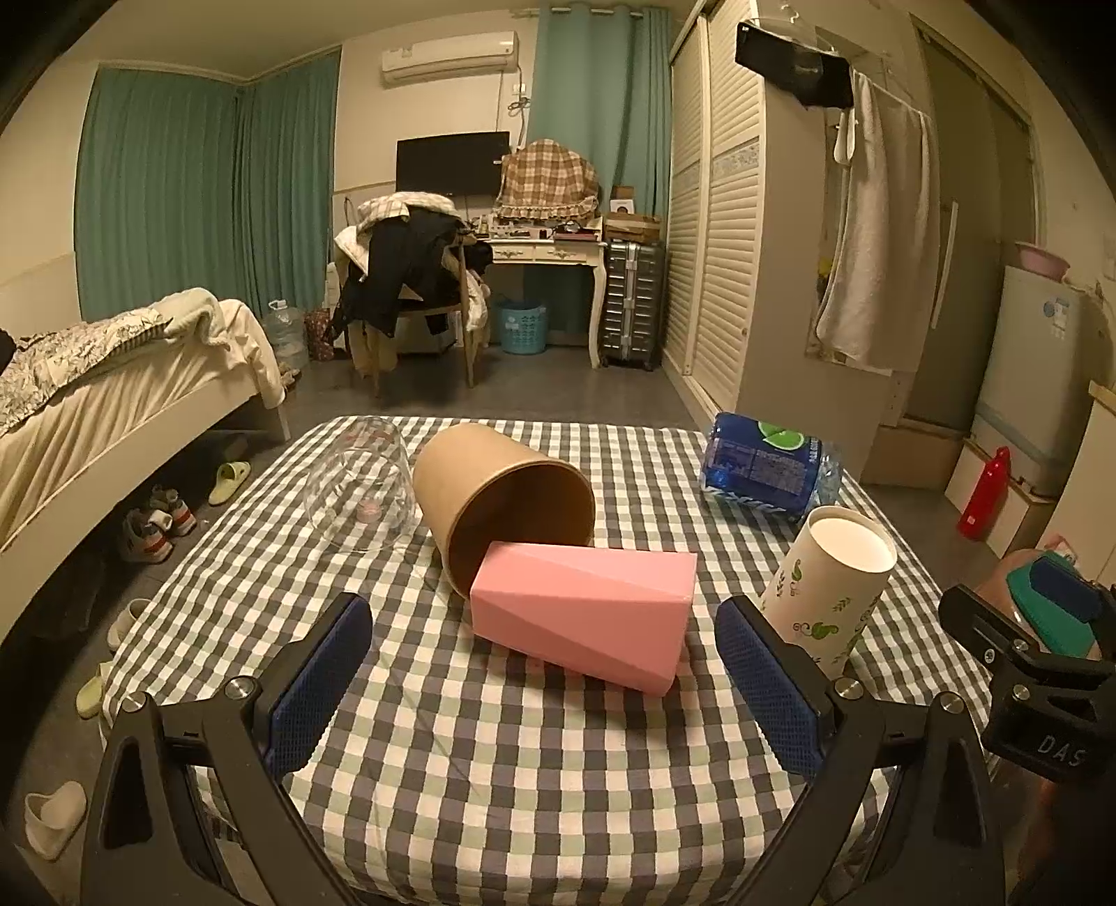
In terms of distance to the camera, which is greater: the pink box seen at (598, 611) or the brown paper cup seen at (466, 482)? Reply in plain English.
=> The brown paper cup is farther.
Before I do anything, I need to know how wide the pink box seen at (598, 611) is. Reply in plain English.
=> Maybe 2.2 in.
